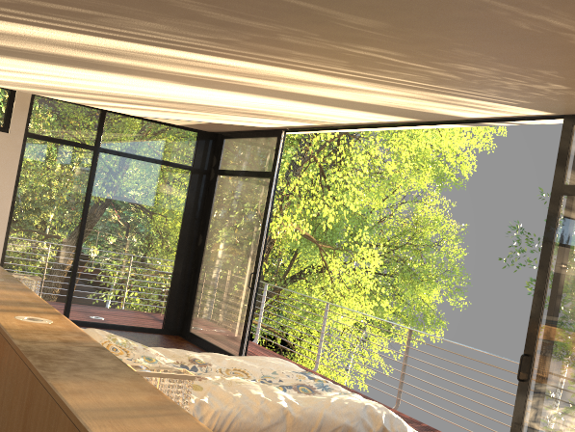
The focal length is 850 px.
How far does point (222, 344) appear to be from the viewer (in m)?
9.21

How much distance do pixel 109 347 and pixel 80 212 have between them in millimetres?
5175

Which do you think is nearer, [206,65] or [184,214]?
[206,65]

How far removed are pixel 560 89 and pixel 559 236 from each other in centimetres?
152

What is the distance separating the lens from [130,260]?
1009 centimetres

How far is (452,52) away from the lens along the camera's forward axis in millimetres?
2774

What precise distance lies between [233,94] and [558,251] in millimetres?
2121

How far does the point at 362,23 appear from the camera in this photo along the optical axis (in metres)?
2.33

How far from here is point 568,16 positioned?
6.77 feet

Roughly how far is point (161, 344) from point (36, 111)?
2.88 meters

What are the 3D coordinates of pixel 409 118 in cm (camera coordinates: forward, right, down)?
(613, 89, -71)

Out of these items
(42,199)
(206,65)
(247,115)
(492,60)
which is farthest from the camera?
(42,199)

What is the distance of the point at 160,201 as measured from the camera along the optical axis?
10202 millimetres

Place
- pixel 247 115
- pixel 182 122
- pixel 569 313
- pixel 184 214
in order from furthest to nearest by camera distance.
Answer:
pixel 184 214, pixel 182 122, pixel 247 115, pixel 569 313

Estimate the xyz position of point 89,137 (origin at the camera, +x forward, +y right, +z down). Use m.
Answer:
(9.80, -2.22, -0.88)

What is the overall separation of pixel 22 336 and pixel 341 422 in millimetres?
2035

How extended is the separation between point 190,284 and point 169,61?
23.5ft

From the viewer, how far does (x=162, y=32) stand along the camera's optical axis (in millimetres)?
2684

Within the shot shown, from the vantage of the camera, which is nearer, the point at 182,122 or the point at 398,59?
the point at 398,59

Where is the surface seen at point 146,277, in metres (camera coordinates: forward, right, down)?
(10.19, -1.65, 0.72)

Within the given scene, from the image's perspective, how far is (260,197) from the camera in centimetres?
896

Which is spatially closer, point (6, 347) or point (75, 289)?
point (6, 347)

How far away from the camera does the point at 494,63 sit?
2972 mm
